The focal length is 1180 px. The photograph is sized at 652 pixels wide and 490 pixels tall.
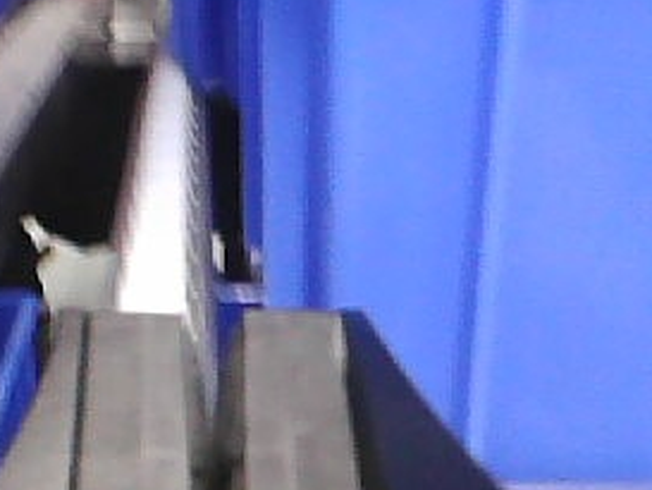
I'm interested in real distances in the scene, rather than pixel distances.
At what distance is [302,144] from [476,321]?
5.2 centimetres

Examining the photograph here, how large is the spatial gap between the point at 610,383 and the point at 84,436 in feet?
0.65

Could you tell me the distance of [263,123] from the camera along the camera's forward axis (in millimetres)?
277

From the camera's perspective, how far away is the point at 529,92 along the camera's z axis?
24.1 centimetres

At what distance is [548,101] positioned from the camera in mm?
242

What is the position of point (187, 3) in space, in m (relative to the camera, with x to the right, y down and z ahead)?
(-0.066, -0.117, 0.564)

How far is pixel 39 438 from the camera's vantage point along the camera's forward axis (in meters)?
0.09

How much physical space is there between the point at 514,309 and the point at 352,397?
16.5 cm

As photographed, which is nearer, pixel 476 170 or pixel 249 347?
pixel 249 347

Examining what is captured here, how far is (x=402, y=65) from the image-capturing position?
23.7cm

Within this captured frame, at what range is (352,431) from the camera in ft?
0.32

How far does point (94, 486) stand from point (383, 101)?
162 mm

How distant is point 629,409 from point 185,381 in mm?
193

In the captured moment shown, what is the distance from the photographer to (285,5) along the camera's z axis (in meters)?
0.25

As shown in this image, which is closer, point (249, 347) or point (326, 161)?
point (249, 347)

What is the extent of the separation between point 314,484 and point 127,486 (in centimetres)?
1.4

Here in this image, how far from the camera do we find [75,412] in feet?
0.30

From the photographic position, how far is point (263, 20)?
0.27m

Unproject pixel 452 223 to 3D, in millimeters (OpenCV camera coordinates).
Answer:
(26, -5, 252)

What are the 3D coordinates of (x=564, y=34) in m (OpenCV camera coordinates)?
(0.047, -0.042, 0.236)
